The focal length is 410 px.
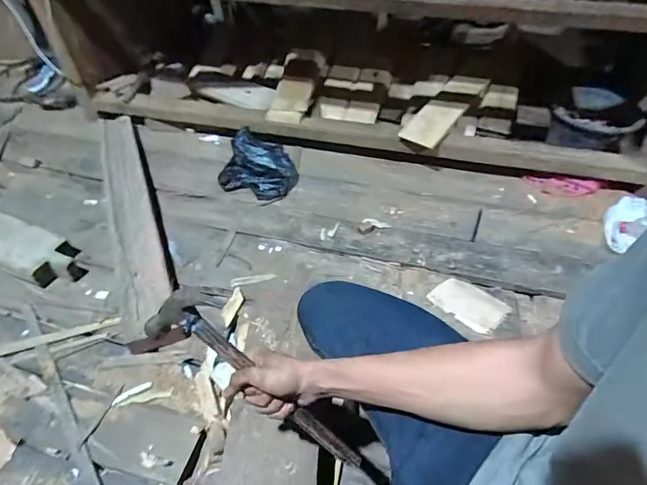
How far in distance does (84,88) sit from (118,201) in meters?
0.522

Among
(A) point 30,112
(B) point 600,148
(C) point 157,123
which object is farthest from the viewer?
(A) point 30,112

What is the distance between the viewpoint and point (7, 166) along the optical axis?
1.221 metres

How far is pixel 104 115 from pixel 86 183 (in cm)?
27.9

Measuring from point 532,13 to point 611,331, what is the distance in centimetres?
89.3

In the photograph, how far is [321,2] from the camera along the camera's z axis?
1.008 metres

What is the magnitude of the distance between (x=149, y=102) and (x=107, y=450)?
1070 millimetres

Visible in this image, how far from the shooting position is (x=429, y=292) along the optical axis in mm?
922

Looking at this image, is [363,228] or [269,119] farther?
[269,119]

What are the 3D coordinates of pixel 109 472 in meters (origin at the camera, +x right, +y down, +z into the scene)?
(-0.343, 0.370, 0.664)

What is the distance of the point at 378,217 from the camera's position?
110.5cm

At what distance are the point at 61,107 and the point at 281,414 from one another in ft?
4.911

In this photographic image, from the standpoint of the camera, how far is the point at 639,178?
1.101 meters

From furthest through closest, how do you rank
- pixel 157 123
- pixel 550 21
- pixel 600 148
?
pixel 157 123, pixel 600 148, pixel 550 21

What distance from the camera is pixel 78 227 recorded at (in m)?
1.088

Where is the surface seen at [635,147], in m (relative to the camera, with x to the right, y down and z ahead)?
(0.825, -0.252, 1.096)

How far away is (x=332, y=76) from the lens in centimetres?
141.7

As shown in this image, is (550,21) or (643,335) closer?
(643,335)

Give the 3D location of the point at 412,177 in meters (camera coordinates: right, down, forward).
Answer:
(0.263, -0.195, 1.230)

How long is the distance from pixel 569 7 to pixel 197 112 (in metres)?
1.040

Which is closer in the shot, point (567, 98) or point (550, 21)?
point (550, 21)

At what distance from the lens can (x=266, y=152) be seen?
46.42 inches

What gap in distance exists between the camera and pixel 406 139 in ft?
3.893
